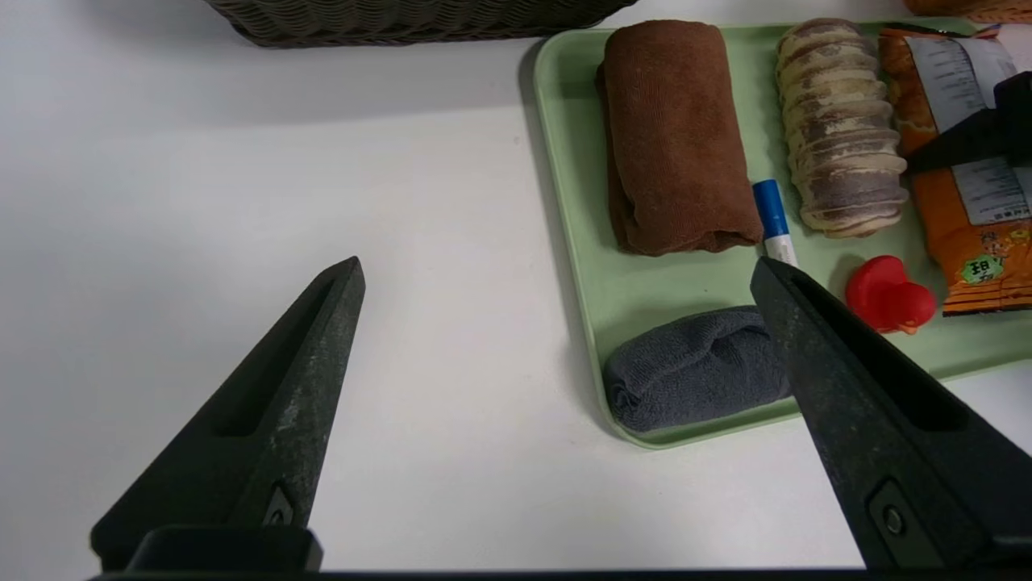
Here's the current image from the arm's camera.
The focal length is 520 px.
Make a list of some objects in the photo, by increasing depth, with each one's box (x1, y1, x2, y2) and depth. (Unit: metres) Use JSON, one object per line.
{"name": "dark gray towel", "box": [603, 307, 790, 433], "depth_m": 0.272}
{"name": "brown towel", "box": [597, 20, 763, 256], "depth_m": 0.282}
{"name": "green tray", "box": [535, 25, 1032, 449], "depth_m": 0.321}
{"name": "brown striped bread", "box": [776, 19, 908, 238], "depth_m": 0.326}
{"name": "red rubber duck", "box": [846, 256, 937, 335], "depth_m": 0.334}
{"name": "blue and white marker", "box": [752, 179, 798, 267], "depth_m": 0.334}
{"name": "orange snack bag", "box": [880, 27, 1032, 316], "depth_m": 0.335}

